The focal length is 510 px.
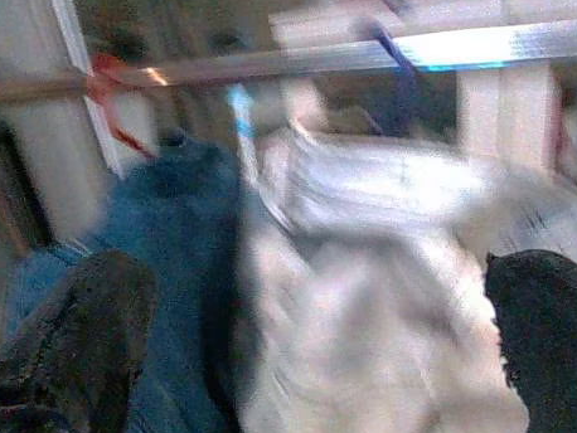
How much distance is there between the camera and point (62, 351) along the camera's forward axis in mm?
67

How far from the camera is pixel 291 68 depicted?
249 mm

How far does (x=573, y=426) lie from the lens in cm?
7.6

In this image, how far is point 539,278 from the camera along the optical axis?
0.286 ft

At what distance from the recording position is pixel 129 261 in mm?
95

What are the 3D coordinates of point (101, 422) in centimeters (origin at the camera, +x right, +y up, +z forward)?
(-2.7, -3.0, 7.2)

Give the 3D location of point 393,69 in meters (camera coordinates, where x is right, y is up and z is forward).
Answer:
(0.047, 0.066, 0.230)

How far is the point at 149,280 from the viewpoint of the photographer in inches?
3.99

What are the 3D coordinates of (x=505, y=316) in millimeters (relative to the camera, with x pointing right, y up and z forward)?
(42, -19, 98)

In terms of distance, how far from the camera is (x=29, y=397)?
60 millimetres

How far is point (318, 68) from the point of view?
24.2 cm

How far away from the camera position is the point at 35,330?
6.8 centimetres
